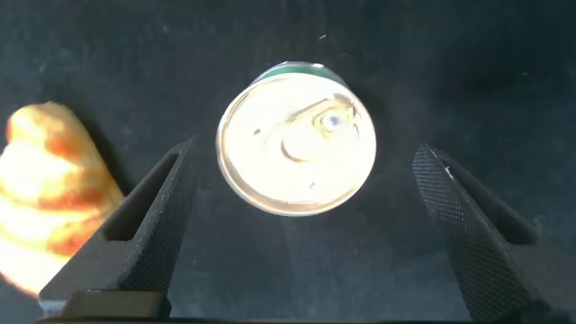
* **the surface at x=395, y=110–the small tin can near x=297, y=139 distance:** 0.052 metres
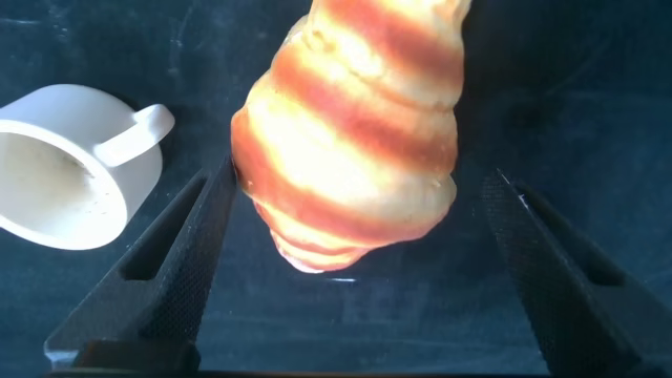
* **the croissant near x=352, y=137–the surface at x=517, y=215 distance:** 0.057 metres
